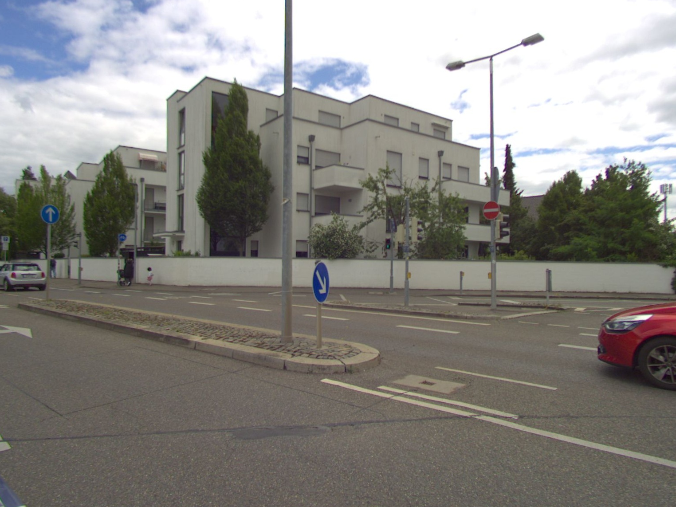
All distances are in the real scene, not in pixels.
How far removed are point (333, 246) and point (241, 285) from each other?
551 centimetres

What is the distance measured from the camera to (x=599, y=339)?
866cm

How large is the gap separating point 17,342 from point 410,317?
8682 mm

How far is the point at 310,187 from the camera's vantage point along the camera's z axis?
27.6 meters

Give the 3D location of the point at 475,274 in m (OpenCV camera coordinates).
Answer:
(7.35, 1.11, 23.83)

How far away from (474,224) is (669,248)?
11.4m

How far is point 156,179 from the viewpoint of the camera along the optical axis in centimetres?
4374

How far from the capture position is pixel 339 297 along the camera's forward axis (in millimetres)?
20017

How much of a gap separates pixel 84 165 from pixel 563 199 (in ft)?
164

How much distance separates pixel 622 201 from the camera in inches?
991

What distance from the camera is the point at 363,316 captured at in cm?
1222

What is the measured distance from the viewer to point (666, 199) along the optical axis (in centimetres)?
2625

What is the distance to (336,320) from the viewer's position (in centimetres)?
1104

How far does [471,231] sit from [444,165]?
4.99 m

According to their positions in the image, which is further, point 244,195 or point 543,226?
point 543,226

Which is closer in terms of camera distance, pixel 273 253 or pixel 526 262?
pixel 526 262

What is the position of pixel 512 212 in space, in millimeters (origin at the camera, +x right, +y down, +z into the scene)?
(15322, -3514, 39151)

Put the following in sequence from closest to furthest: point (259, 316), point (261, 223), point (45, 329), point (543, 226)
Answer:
point (45, 329)
point (259, 316)
point (261, 223)
point (543, 226)

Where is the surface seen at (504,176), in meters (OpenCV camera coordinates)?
(19.12, -8.62, 51.07)

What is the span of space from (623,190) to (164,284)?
29838mm

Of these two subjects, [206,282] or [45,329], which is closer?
[45,329]

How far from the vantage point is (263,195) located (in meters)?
28.3

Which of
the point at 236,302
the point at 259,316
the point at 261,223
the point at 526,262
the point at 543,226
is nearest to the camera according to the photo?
the point at 259,316
